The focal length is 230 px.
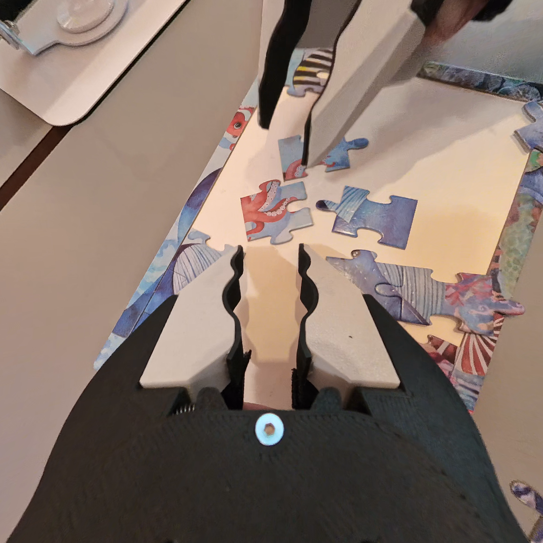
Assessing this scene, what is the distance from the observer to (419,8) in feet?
0.235

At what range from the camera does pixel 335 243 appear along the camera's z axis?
0.152 metres

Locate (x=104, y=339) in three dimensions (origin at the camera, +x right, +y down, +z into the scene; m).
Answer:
(-0.118, 0.048, 0.161)

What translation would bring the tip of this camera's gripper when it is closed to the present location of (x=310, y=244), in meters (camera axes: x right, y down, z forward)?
(0.026, -0.003, 0.003)

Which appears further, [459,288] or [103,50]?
[103,50]

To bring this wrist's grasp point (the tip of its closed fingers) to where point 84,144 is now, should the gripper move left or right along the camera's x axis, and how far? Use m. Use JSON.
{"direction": "left", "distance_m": 0.165}

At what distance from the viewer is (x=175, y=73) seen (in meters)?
0.203

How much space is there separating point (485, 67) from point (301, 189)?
155 millimetres

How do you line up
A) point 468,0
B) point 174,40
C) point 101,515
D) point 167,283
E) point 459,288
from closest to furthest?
point 101,515 < point 468,0 < point 459,288 < point 167,283 < point 174,40

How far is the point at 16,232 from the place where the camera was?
192mm

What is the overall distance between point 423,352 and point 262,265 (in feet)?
0.344

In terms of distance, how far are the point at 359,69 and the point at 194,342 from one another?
0.116m

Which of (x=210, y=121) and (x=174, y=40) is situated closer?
(x=210, y=121)

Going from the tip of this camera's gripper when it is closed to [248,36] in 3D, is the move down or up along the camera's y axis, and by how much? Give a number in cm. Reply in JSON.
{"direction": "up", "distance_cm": 19.0}

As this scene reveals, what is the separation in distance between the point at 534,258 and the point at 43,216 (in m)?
0.352

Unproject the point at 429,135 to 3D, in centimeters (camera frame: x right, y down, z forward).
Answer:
(10.9, -9.3, 15.7)

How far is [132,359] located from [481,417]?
0.170 meters

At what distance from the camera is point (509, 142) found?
0.148 metres

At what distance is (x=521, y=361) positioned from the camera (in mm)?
123

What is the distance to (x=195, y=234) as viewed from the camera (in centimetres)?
16.8

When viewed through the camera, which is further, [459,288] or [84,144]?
[84,144]

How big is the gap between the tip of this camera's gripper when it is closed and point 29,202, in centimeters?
21.9

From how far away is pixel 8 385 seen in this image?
16.5 cm

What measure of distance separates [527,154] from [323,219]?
0.133 metres

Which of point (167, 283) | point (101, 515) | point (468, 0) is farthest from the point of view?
point (167, 283)

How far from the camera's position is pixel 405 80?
0.114 m

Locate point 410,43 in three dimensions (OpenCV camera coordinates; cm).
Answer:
(5.0, -8.1, 8.1)
